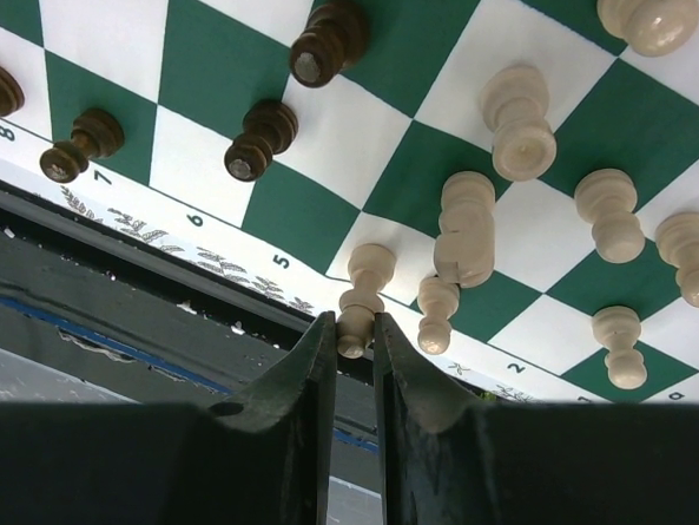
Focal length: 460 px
(1) Measured from the camera, is the spot at pixel x=452, y=208 farther than the cream pawn at x=366, y=275? (yes/no)
Solution: no
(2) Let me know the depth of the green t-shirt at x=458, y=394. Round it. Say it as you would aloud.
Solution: not in this picture
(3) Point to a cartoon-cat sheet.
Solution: cartoon-cat sheet not found
(4) Tell me which of the spot at pixel x=611, y=138 and the spot at pixel x=284, y=186 is more distant from the lens.
Solution: the spot at pixel x=284, y=186
(5) board visible? (yes/no)
Solution: yes
